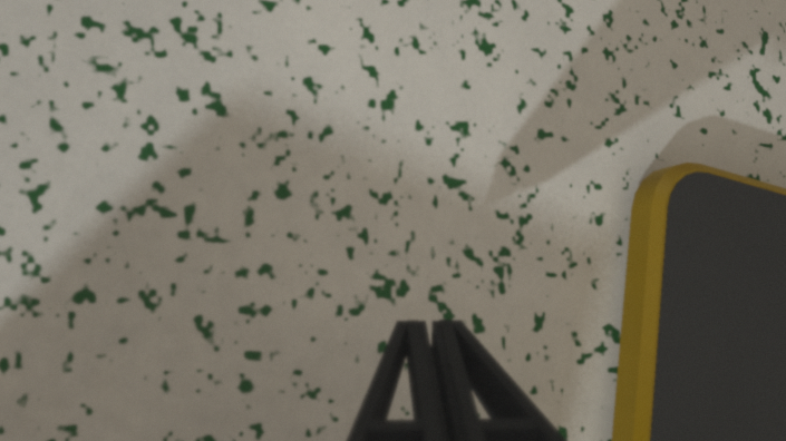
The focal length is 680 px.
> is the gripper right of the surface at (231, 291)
yes
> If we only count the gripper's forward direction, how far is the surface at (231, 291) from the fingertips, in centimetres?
1.1
